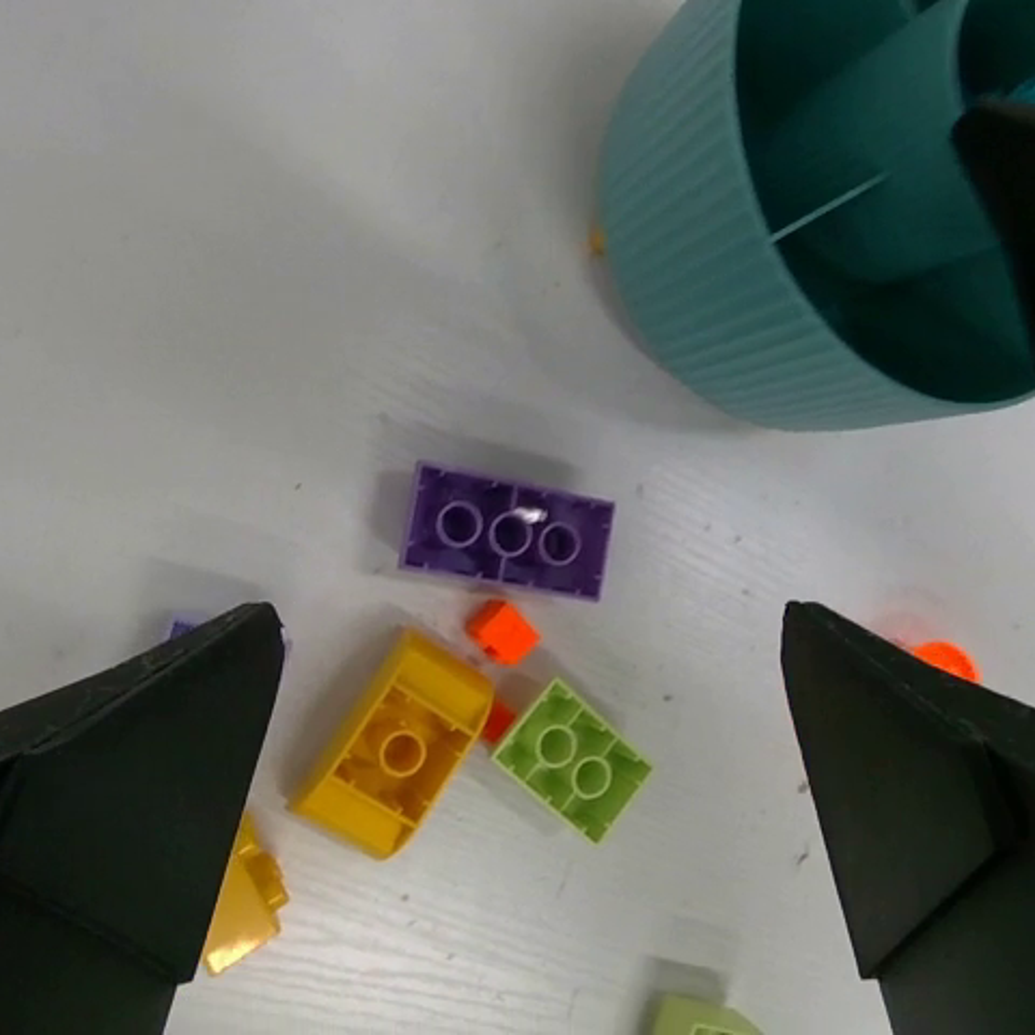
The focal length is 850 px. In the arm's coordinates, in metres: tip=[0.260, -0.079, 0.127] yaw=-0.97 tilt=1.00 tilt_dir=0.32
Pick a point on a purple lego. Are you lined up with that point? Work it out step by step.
Purple lego: at (477, 527)
Going straight down, the gripper lands at: (383, 602)
Offset right in the picture ≈ 0.022 m
Offset up in the picture ≈ 0.022 m
Picture right, in the arm's axes = (cos(yaw), sin(yaw)) = (cos(-0.97), sin(-0.97)) = (0.565, -0.825)
Picture up, in the arm's axes = (-sin(yaw), cos(yaw)) = (0.825, 0.565)
Move = offset right × picture right + offset up × picture up = 0.022 × (0.565, -0.825) + 0.022 × (0.825, 0.565) = (0.031, -0.006) m
Target = tip + move = (0.260, -0.079) + (0.031, -0.006) = (0.291, -0.085) m
Length of the move = √(0.031² + (-0.006)²) = 0.032 m
Lined up (within 0.02 m)? 0.032 ≥ 0.02, so no
